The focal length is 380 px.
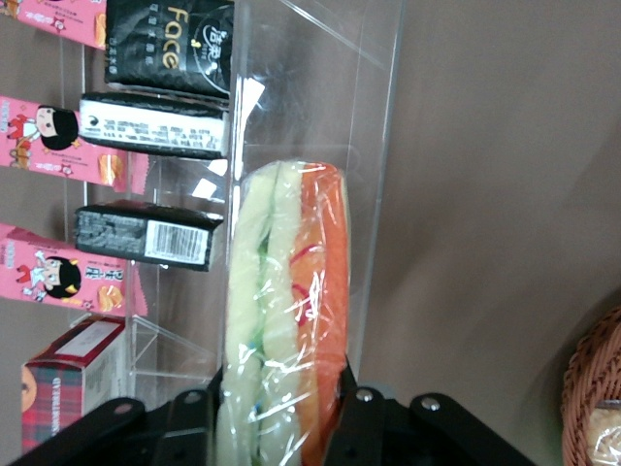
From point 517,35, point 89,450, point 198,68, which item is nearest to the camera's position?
point 89,450

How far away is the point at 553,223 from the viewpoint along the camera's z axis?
33.8 centimetres

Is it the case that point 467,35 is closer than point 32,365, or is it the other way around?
point 32,365

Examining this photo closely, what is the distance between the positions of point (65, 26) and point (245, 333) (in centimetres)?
25.6

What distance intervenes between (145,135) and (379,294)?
24.6 cm

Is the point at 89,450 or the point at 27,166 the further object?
the point at 27,166

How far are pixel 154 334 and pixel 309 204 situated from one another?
0.898 feet

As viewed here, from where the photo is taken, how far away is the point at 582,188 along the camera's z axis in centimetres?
33.2

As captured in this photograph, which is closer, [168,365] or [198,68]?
[198,68]

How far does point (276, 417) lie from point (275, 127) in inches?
10.27

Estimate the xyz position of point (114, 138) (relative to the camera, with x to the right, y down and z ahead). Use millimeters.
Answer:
(-102, -48, 188)

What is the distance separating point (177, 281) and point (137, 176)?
0.11 meters

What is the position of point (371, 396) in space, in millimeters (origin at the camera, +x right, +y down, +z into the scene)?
(16, 47, 106)

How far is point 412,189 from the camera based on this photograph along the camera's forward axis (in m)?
0.33

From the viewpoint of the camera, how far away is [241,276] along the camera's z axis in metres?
0.14

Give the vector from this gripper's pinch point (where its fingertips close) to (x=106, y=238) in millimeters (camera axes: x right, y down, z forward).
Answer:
(-100, -51, 41)

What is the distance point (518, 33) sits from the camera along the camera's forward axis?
30.9 centimetres

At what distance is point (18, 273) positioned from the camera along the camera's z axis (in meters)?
0.28

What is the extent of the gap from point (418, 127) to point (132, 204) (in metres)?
0.24

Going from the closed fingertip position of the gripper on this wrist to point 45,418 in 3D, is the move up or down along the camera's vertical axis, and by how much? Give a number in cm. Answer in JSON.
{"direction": "down", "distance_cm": 7.3}

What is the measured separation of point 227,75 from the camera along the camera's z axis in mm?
204

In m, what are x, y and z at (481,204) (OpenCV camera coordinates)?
(0.150, -0.026, 0.336)

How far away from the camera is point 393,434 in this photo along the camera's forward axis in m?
0.10

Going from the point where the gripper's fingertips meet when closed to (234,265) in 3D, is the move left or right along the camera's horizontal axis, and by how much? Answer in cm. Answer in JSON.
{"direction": "left", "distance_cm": 2.1}

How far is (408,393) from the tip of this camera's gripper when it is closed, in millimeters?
262

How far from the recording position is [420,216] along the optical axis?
33.8cm

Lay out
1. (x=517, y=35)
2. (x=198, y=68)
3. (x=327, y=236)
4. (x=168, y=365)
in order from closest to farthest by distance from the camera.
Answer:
(x=327, y=236) → (x=198, y=68) → (x=517, y=35) → (x=168, y=365)
